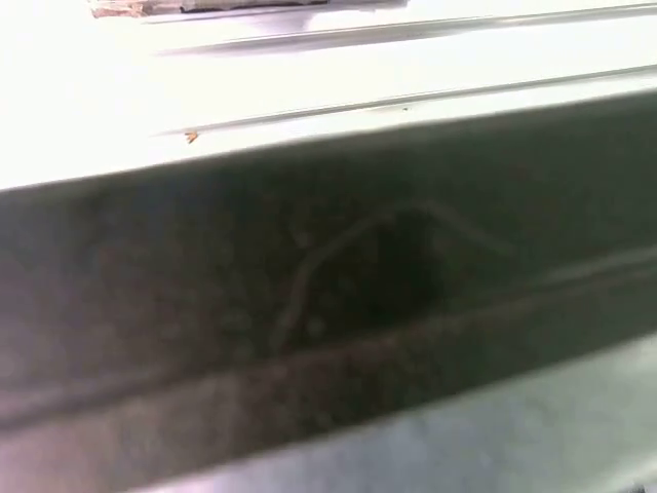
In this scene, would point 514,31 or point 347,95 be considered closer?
point 347,95

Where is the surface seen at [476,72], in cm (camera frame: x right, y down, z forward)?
(8.2, -9.8, 22.2)

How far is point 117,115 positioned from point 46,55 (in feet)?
0.130

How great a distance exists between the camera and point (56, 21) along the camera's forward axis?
183mm

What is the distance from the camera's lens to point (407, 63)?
8.45 inches

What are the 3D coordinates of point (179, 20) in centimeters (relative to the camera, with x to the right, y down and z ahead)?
(-7.2, -11.2, 19.4)

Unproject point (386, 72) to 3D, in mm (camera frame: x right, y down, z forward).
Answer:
(30, -94, 212)

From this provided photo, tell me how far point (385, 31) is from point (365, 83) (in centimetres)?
3.2

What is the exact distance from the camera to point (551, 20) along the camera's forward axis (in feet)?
0.766

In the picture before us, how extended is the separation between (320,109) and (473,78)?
88 mm

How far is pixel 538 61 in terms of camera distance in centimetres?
22.9

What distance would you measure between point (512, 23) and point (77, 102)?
23.2cm

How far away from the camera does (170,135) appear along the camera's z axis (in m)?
0.188

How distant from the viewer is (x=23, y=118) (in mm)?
177

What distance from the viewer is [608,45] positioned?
240 mm

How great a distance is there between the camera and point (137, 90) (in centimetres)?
18.8

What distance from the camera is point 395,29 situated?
0.706ft

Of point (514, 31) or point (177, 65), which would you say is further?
point (514, 31)

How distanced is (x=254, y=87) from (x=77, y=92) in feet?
0.262

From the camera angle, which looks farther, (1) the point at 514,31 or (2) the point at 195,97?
(1) the point at 514,31

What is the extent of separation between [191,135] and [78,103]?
0.051m
